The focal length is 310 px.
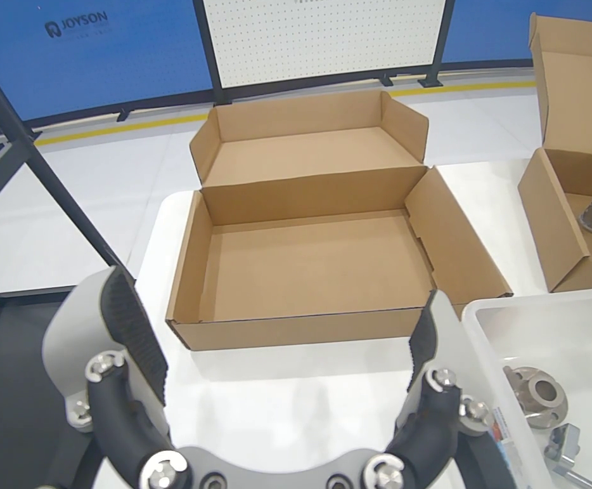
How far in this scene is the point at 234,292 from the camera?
0.37m

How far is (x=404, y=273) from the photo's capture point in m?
0.39

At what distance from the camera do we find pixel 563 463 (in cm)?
23.4

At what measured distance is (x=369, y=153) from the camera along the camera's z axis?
19.80 inches

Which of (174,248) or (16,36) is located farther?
(16,36)

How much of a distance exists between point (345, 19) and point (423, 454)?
223.1cm

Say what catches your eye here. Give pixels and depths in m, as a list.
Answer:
- white pegboard [324,30]: 1.867 m

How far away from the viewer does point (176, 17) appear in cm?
165.2

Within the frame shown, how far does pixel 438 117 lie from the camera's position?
1902 mm

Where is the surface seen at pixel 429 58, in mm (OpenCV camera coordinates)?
(837, -1168, 2073)

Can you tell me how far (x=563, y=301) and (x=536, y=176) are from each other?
25.3 centimetres

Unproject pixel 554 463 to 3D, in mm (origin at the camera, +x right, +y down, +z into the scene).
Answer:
(219, 181, 237)

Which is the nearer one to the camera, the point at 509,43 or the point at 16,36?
the point at 16,36

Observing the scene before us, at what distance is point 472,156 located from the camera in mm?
1627

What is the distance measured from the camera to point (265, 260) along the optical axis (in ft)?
1.34

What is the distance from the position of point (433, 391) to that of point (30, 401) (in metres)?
0.67

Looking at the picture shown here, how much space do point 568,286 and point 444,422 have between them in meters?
0.39

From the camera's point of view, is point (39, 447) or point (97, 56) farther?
point (97, 56)
